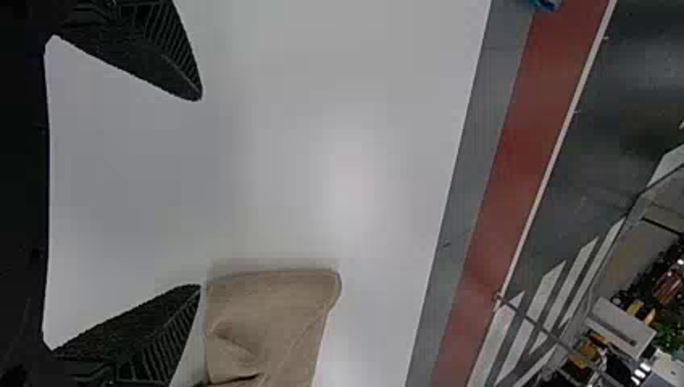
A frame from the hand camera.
Q: What is the depth value of the spot at pixel x=21, y=239? A rough figure will do. Tell me briefly.
A: I'd say 0.1 m.
Q: I need to know if the spot at pixel x=633, y=81 is closer than 4.7 m to the camera.
A: yes
Q: Could you estimate how far the spot at pixel x=437, y=279 is from the camera? A rough figure will do. Tell me briefly.
A: That's 2.5 m.
Q: If you measured straight from the spot at pixel x=465, y=281 to the spot at pixel x=576, y=76 with a ruler, what would you get? A rough figure will do. Tell me briefly.
A: Roughly 1.7 m.
